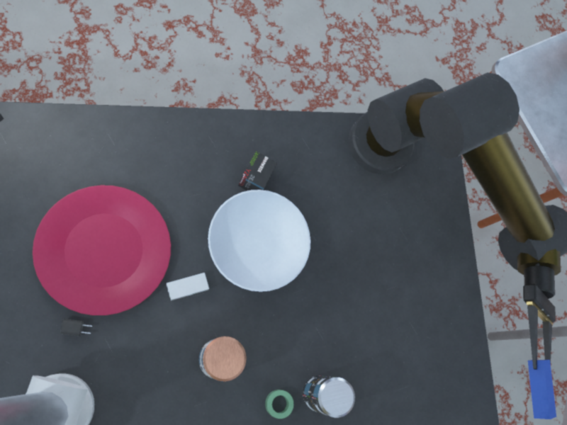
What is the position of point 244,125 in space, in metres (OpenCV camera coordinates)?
(-0.083, -0.183, 1.197)

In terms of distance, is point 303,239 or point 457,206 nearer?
point 303,239

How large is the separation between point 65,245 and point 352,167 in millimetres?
600

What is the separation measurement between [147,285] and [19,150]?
0.359 meters

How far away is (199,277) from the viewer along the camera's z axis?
108.2 cm

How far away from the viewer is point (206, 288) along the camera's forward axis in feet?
3.541

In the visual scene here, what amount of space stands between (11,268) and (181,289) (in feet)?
1.006

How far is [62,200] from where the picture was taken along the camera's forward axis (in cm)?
106.4

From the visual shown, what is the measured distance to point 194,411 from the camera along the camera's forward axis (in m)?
1.039

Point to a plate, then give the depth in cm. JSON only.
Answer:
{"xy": [101, 250], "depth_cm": 107.1}

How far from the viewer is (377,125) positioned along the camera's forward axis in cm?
110.5

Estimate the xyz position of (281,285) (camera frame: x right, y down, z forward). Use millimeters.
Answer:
(-5, 139, 1077)

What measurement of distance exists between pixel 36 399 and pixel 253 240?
50.2 cm

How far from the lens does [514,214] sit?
42.23 inches

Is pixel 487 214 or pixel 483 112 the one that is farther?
pixel 487 214

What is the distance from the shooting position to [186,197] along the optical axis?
1.133 meters

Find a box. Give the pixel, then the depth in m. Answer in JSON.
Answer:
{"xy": [257, 173], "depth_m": 1.109}

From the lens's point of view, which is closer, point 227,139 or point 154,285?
point 154,285

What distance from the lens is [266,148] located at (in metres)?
1.195
